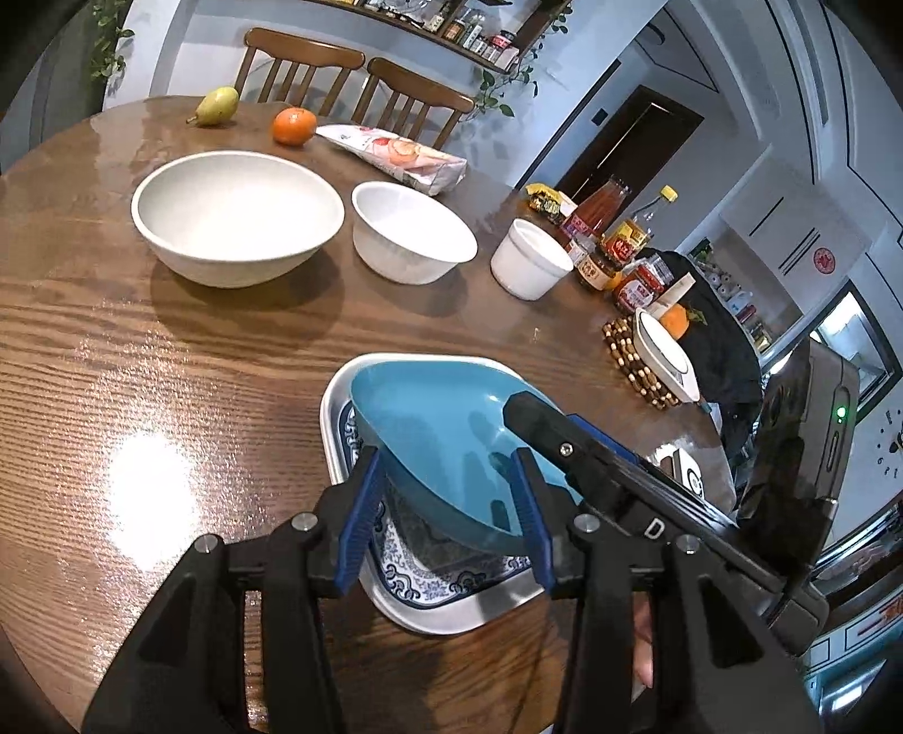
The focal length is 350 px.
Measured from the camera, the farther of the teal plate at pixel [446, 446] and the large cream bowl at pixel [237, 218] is the large cream bowl.
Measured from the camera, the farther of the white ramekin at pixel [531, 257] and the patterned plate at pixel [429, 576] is the white ramekin.
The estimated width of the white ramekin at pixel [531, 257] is 7.4 centimeters.
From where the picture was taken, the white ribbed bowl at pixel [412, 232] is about 31.4 centimeters away.
